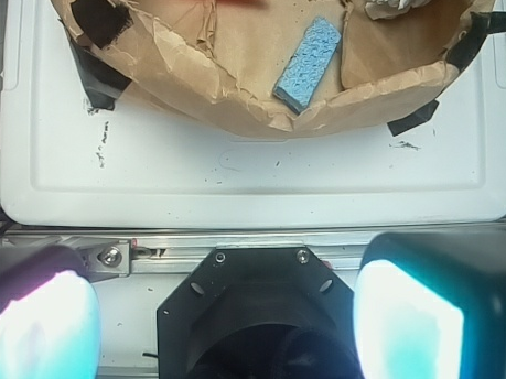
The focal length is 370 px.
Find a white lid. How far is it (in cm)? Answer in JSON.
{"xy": [253, 179], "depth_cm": 27.8}
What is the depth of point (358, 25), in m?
0.279
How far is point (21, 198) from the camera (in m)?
0.282
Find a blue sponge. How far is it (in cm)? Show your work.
Position in the image: (310, 64)
Edges: (286, 104), (331, 24)
Size in the image = sqrt((331 - 286)^2 + (104 - 24)^2) = 92 px
Real size ≈ 6.7 cm
Depth = focal length * real size / size in the image = 370 * 6.7 / 92 = 26.9 cm
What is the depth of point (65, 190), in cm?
28.1
